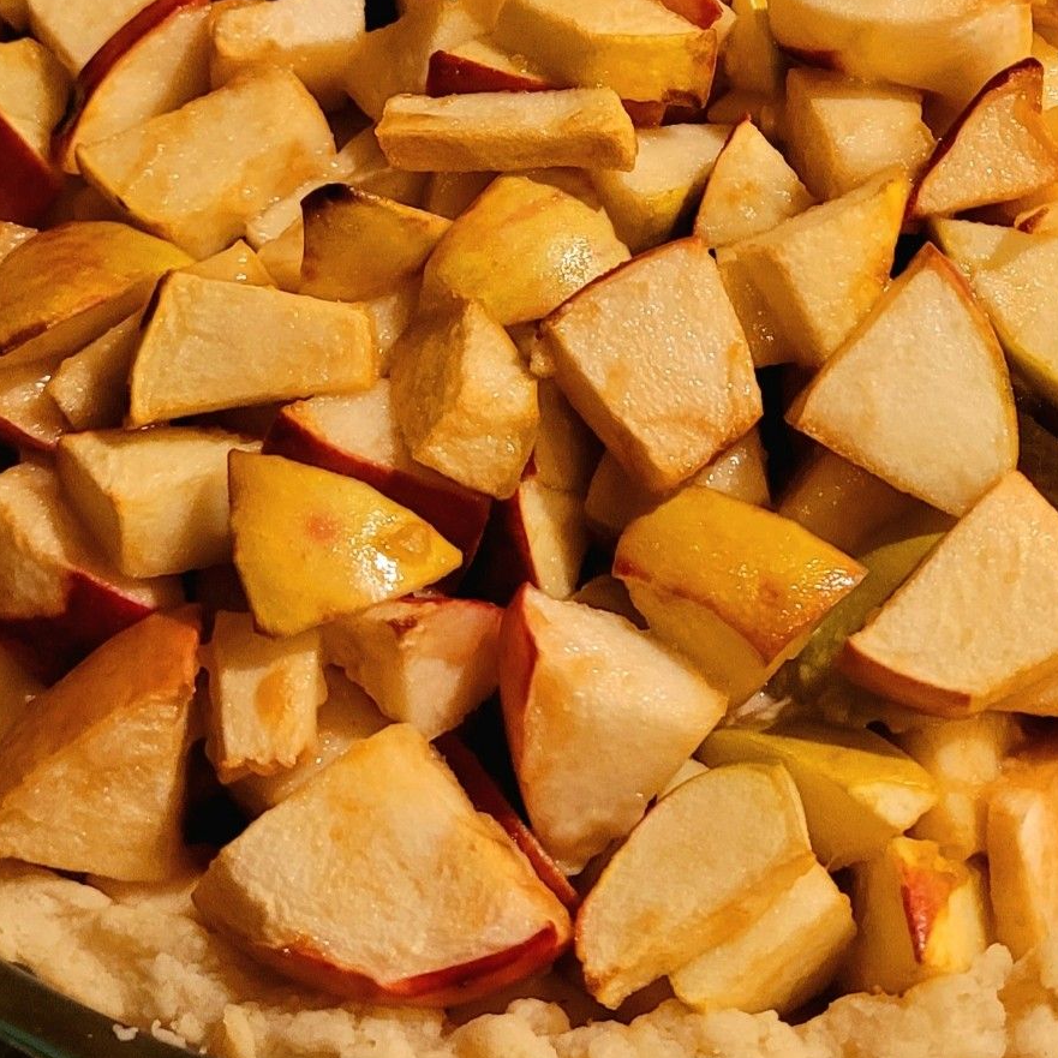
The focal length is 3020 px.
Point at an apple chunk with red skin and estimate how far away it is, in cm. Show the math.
Pixel: (383, 883)
Edges: (220, 854), (566, 921)
Size in the image = √((566 - 220)² + (921 - 854)²) = 352 px
True size ≈ 3.3 cm
Depth = focal length × true size / size in the image = 3020 × 3.3 / 352 = 28.3 cm
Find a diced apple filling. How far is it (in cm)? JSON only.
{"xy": [688, 229], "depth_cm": 32.7}
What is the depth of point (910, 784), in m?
0.293
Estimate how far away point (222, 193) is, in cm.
32.5
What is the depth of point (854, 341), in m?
0.307
